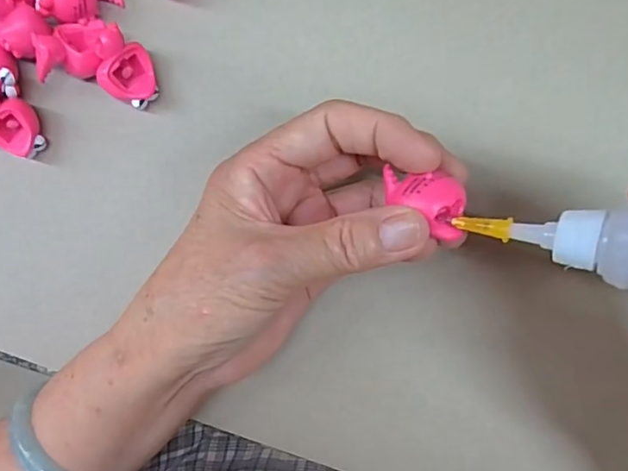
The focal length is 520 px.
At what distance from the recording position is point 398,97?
0.253 metres

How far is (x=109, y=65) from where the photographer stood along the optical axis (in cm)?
23.0

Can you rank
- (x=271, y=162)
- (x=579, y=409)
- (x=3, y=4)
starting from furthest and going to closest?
(x=579, y=409)
(x=3, y=4)
(x=271, y=162)

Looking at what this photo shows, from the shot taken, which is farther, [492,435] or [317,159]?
[492,435]

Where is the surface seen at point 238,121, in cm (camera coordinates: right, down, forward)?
(-3.7, -5.4, 25.3)

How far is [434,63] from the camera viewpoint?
0.255 meters

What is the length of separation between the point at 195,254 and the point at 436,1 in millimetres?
164

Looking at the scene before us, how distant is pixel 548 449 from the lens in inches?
9.84

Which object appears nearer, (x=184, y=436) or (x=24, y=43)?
(x=24, y=43)

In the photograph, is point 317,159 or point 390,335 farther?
point 390,335

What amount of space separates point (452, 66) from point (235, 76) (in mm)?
99

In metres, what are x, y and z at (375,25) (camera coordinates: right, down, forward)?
(0.026, -0.095, 0.254)

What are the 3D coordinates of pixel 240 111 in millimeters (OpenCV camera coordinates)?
(-36, -58, 253)

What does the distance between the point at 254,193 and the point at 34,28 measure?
0.135 m

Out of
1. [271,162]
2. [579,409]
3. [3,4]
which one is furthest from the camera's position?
[579,409]

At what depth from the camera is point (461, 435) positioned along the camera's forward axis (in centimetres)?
25.1

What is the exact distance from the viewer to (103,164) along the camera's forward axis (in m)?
0.252

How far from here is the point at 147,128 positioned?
251 millimetres

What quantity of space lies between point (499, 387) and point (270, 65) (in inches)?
7.30

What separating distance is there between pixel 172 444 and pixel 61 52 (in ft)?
0.783

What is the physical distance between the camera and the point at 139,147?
252 mm

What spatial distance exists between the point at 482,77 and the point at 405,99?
35 millimetres

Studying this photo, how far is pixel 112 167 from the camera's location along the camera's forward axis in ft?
0.827
